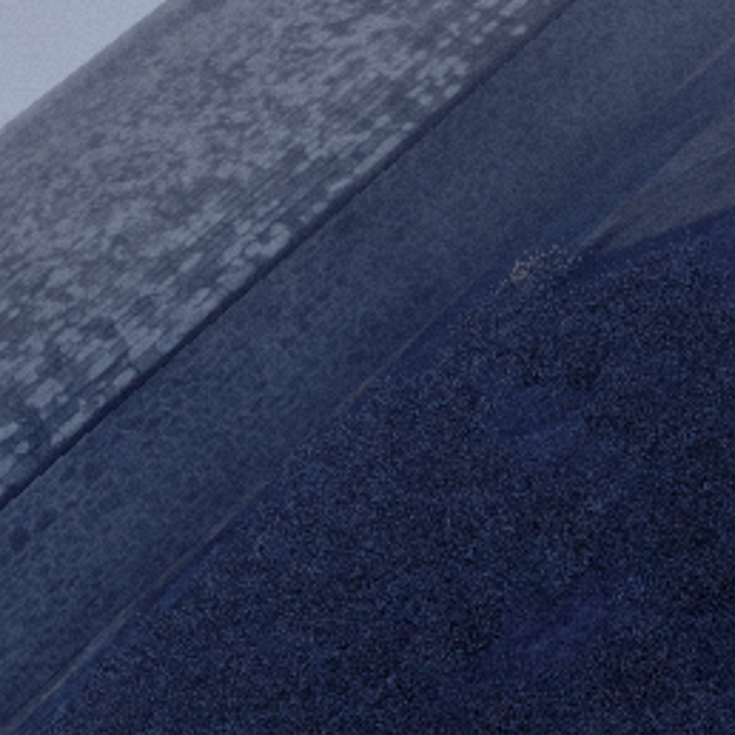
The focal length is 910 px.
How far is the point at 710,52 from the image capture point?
832 inches

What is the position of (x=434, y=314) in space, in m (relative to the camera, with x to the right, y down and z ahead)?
(1.30, -0.92, 18.37)

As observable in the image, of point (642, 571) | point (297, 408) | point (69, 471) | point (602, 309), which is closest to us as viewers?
point (642, 571)

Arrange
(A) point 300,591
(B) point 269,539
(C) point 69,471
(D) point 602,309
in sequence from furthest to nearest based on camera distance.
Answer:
(C) point 69,471 > (B) point 269,539 > (D) point 602,309 > (A) point 300,591

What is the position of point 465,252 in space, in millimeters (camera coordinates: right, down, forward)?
(1927, -2156, 18728)

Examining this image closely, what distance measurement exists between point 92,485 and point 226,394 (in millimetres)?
2920

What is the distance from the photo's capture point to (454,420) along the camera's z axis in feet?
32.3

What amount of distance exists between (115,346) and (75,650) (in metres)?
5.54

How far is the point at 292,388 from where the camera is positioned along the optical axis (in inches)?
679

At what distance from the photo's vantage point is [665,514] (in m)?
5.43

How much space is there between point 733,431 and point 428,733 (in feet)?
8.11

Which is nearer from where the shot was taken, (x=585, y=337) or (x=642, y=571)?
(x=642, y=571)

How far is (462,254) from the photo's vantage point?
61.4ft

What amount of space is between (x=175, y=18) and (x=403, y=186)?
895 cm

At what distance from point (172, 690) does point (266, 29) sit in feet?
56.7

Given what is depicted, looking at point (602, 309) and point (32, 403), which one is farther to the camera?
point (32, 403)

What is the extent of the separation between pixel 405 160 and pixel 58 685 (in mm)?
11597

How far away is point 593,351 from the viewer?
8916 millimetres

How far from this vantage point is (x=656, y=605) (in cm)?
474

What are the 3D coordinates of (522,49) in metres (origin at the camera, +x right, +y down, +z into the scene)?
(3.08, -6.19, 19.57)

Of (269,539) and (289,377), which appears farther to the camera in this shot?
(289,377)

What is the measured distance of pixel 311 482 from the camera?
13.1m

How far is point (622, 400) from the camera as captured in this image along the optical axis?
7.15 meters
